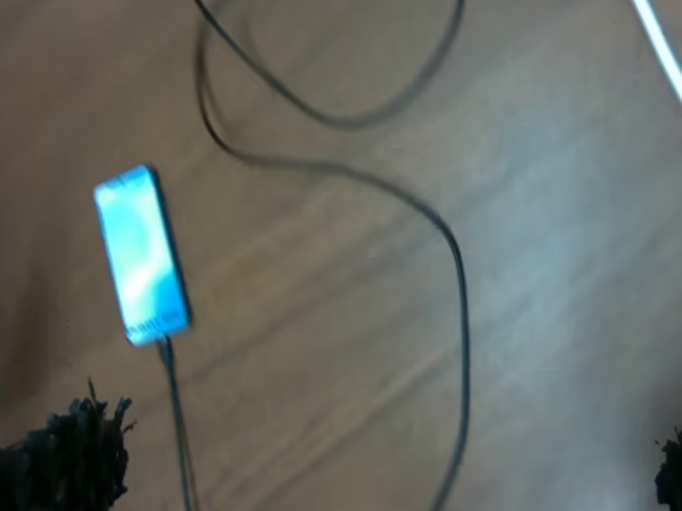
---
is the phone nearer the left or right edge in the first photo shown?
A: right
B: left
B
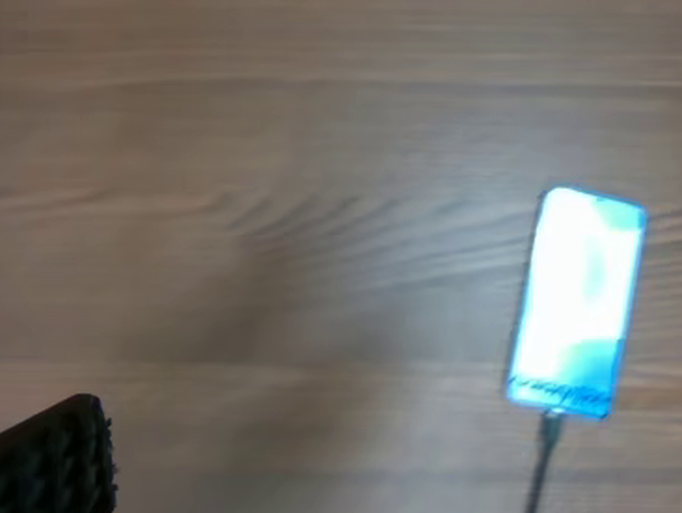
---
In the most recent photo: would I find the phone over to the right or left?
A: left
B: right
B
